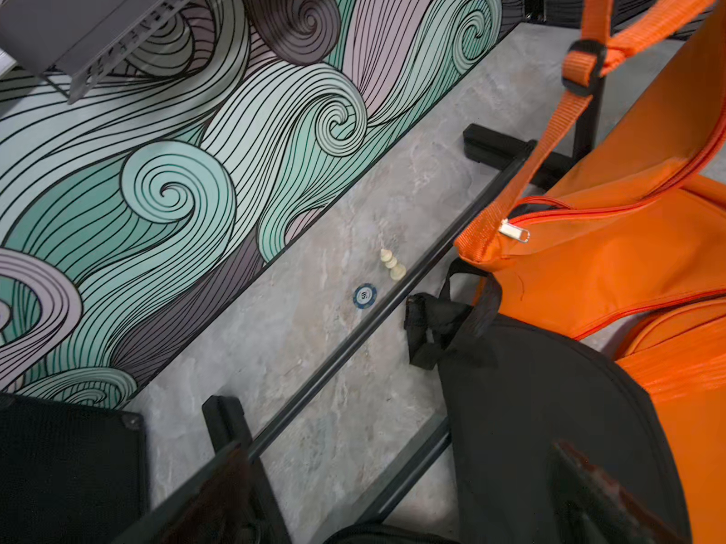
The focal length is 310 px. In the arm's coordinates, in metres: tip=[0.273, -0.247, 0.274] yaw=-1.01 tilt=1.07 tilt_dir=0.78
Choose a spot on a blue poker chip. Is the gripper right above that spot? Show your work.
Blue poker chip: pixel (365, 293)
Spot straight below the gripper: (489, 470)
Gap right in the image: about -0.157 m
Gap up in the image: about 0.226 m
Image right, in the arm's axes = (cos(yaw), sin(yaw)) = (cos(-1.01), sin(-1.01)) = (0.532, -0.847)
Image up, in the arm's axes = (-sin(yaw), cos(yaw)) = (0.847, 0.532)
Move = gap right * image right + gap up * image up = -0.157 * (0.532, -0.847) + 0.226 * (0.847, 0.532) = (0.108, 0.253) m
Goal = tip + move = (0.273, -0.247) + (0.108, 0.253) = (0.381, 0.006) m
Length of the move = sqrt(0.108^2 + 0.253^2) = 0.275 m
Lined up (within 0.02 m)? 0.275 >= 0.02, so no
